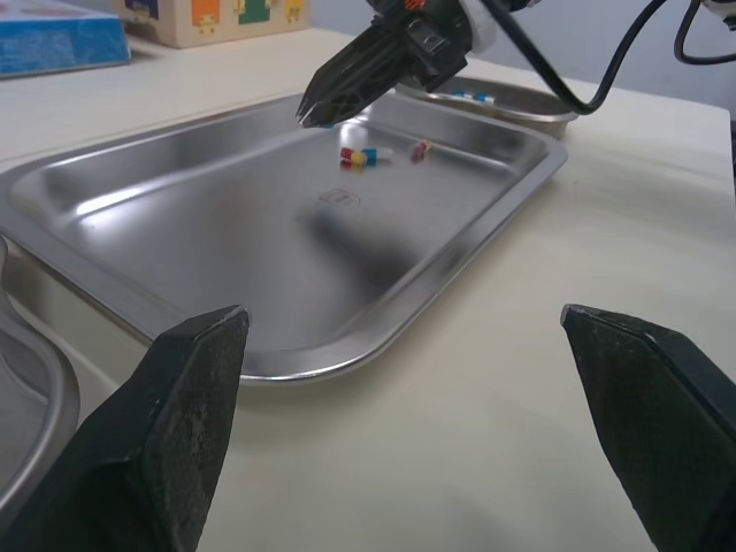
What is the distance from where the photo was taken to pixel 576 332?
0.313ft

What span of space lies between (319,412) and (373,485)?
1.08 inches

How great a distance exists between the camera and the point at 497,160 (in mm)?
341

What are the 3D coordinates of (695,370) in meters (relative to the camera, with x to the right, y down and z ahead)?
(0.049, 0.014, 0.067)

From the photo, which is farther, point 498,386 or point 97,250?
point 97,250

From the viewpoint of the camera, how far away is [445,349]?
0.535ft

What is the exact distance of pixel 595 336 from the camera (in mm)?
88

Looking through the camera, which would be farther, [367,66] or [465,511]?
[367,66]

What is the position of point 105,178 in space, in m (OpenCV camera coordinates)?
(-0.141, -0.054, 0.241)

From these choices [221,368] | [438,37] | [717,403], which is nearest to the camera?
[717,403]

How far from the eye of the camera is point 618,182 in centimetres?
32.6

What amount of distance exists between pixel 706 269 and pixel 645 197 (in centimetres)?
8.9

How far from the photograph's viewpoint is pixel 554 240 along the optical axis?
0.24m

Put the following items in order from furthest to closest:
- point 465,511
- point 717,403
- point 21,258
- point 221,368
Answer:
point 21,258, point 465,511, point 221,368, point 717,403

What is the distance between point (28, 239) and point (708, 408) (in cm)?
20.2

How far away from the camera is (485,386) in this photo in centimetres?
15.0

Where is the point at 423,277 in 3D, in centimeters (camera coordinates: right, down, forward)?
(2.1, 0.0, 17.0)

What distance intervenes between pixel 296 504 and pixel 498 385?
0.08 metres

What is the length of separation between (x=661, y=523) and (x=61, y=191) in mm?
261

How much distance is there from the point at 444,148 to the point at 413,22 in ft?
0.45

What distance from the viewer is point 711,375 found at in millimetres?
66

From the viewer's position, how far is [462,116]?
14.13 inches
